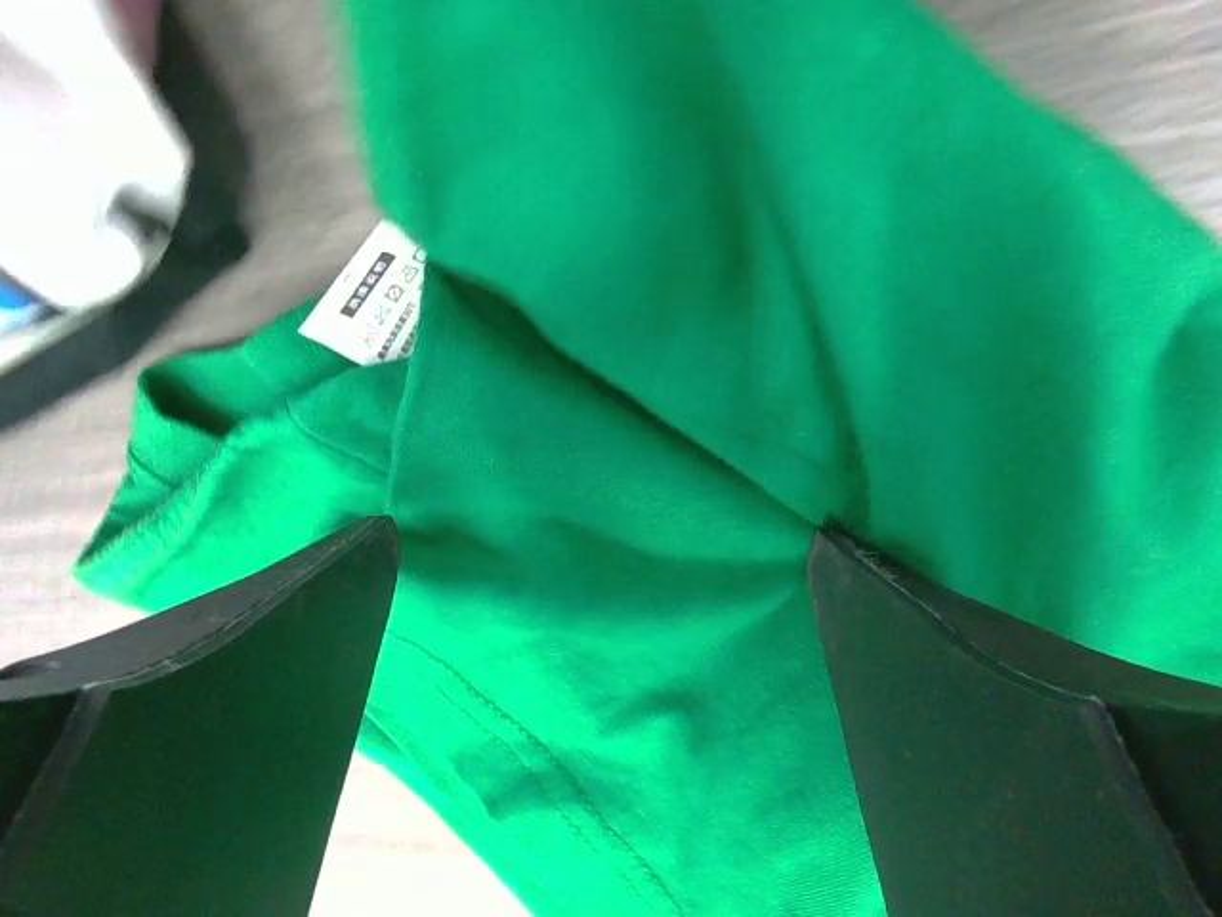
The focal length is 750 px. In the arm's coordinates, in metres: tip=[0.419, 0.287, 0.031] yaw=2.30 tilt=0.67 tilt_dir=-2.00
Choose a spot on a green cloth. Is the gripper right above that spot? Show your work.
Green cloth: at (774, 276)
Spot straight below the gripper: (601, 546)
Error right in the image ≈ 0.031 m
Error up in the image ≈ 0.053 m
Image right, in the arm's axes = (cos(yaw), sin(yaw)) = (cos(2.30), sin(2.30)) = (-0.666, 0.746)
Image up, in the arm's axes = (-sin(yaw), cos(yaw)) = (-0.746, -0.666)
Move = error right · image right + error up · image up = 0.031 · (-0.666, 0.746) + 0.053 · (-0.746, -0.666) = (-0.060, -0.012) m
Target = tip + move = (0.419, 0.287) + (-0.060, -0.012) = (0.359, 0.275) m
Length of the move = √((-0.060)² + (-0.012)²) = 0.061 m
Lined up (within 0.02 m)? 0.061 ≥ 0.02, so no
